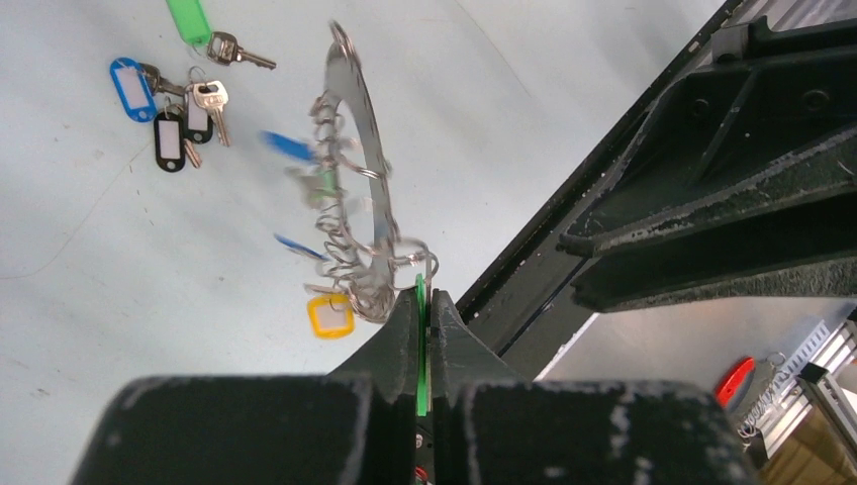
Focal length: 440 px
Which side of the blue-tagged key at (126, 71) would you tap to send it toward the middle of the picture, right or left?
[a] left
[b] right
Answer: a
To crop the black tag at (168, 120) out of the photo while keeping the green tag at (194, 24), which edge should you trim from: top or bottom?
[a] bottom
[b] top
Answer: a
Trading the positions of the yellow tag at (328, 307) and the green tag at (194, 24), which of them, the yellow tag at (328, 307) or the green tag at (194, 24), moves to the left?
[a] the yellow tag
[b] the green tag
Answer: a
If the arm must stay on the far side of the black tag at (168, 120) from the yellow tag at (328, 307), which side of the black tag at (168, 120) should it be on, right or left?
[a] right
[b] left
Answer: b
